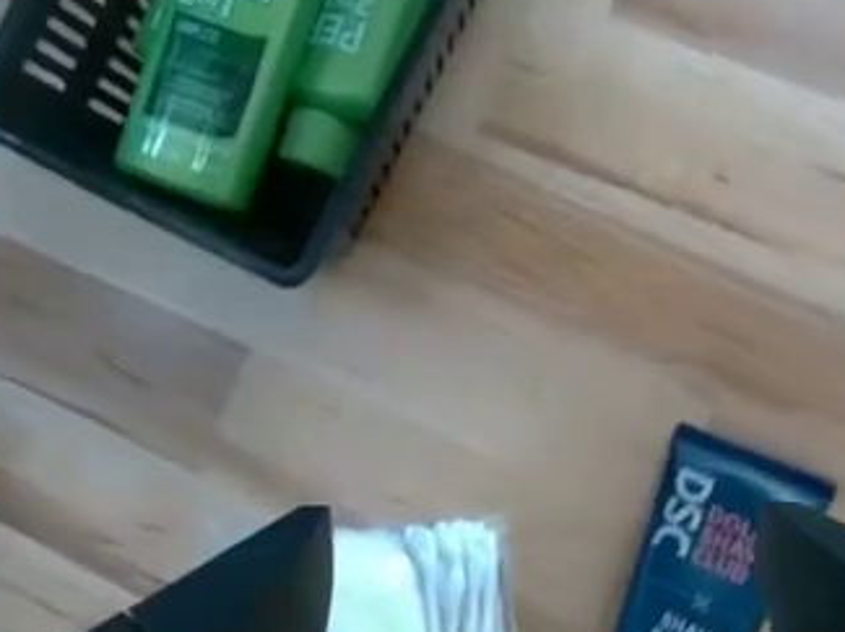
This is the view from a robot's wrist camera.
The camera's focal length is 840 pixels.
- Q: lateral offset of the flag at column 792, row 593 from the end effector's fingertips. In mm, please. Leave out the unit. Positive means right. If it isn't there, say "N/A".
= N/A
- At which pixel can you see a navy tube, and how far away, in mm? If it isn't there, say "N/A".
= column 685, row 622, 223 mm
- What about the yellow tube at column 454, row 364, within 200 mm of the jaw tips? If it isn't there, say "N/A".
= N/A
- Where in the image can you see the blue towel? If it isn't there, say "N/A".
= N/A
